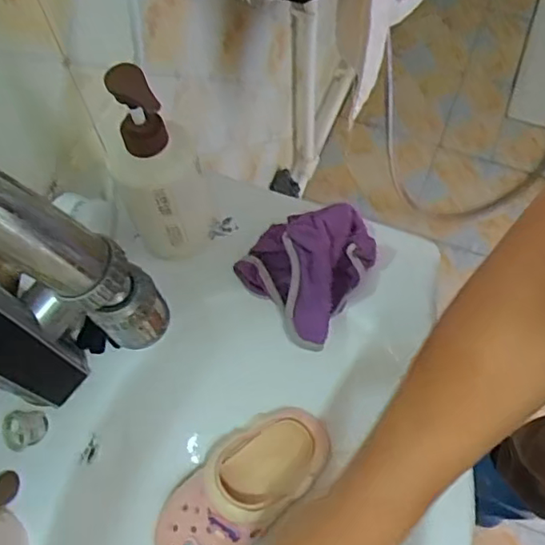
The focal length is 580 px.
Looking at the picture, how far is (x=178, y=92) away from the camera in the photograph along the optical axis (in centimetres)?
72.3

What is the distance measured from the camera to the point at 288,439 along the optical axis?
57.2 centimetres

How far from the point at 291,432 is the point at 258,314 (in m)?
0.121

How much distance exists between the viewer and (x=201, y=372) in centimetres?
57.3

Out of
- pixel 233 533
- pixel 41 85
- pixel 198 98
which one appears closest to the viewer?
pixel 41 85

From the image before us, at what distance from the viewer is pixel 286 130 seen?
1206 mm

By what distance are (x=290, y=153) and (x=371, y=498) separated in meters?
0.998

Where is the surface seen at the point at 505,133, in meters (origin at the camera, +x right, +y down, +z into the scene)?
(0.671, -0.401, 1.678)

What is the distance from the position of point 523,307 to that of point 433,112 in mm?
1453

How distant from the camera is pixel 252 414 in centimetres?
60.2

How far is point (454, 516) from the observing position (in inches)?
16.91

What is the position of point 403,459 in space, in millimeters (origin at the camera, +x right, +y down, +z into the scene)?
(78, 112, 344)

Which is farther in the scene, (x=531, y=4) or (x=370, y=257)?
(x=531, y=4)

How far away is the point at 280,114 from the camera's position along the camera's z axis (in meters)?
1.146

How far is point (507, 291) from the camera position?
0.312 metres

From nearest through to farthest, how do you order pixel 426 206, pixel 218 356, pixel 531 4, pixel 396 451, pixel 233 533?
pixel 396 451 → pixel 233 533 → pixel 218 356 → pixel 426 206 → pixel 531 4

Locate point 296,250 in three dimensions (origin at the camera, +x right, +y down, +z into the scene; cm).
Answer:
(2.2, -2.1, 54.1)

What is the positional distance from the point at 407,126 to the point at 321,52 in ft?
1.615

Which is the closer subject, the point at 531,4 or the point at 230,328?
the point at 230,328

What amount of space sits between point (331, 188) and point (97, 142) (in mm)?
993

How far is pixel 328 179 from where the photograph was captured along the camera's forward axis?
4.868ft

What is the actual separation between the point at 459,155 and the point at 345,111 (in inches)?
12.96

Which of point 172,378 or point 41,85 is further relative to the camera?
point 172,378
